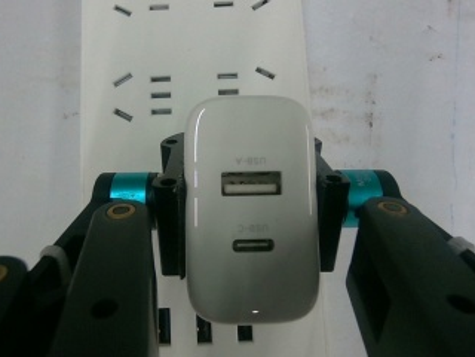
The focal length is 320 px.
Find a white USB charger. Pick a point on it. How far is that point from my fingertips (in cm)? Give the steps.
Where the fingertips would meet: at (237, 196), depth ≈ 11.2 cm
White USB charger: at (251, 207), depth ≈ 8.3 cm
Forward = object depth - fingertip depth = 8.3 - 11.2 = -2.9 cm
Right of the fingertips ≈ 0.1 cm
Down from the fingertips ≈ 0.1 cm
Total distance = √(forward² + right² + down²) = √((-2.9)² + 0.1² + 0.1²) = 2.9 cm
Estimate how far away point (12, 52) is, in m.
0.155
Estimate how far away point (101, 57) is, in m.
0.123
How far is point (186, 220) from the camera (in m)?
0.087
